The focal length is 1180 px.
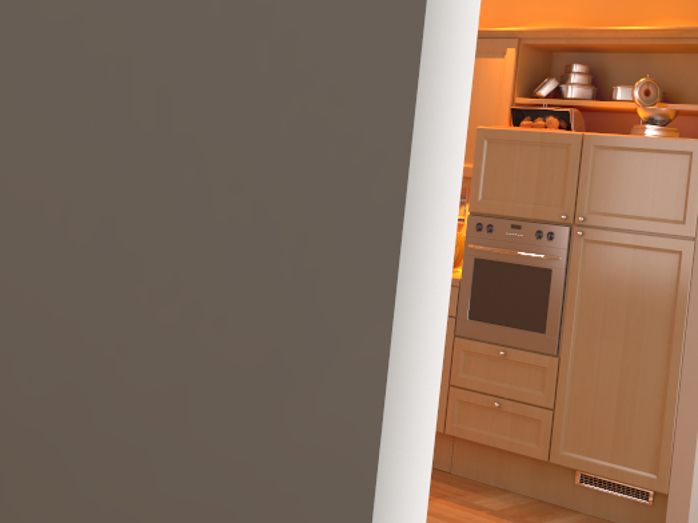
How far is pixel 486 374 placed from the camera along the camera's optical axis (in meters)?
5.60

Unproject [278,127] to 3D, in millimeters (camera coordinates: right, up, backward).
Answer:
(-88, 167, -1474)

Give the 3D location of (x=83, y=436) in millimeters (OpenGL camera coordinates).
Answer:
(-379, -250, -1729)

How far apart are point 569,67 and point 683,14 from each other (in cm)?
61

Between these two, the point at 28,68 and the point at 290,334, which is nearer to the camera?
the point at 290,334

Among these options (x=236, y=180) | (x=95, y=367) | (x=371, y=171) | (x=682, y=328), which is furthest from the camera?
(x=682, y=328)

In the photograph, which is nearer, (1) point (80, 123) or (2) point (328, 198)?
(2) point (328, 198)

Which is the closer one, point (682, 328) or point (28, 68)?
point (28, 68)

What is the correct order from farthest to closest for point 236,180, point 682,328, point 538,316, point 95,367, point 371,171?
point 538,316 > point 682,328 > point 95,367 > point 236,180 > point 371,171

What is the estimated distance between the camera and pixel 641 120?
17.3 feet

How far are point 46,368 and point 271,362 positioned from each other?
48cm

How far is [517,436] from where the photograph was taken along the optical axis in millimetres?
5477

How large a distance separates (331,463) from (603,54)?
4819 millimetres

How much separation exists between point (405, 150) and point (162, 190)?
0.43 meters

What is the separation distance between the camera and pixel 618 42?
18.0 feet

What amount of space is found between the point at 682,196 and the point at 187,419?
3.75 m

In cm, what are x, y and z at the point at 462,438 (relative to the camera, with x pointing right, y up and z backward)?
(54, -84, -568)

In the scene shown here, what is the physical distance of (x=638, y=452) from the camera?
5057mm

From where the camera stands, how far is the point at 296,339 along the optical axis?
144 cm

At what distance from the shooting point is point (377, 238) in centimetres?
136

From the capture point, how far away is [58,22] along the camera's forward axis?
5.92ft

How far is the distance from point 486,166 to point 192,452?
420 cm

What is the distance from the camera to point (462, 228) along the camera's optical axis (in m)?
6.44
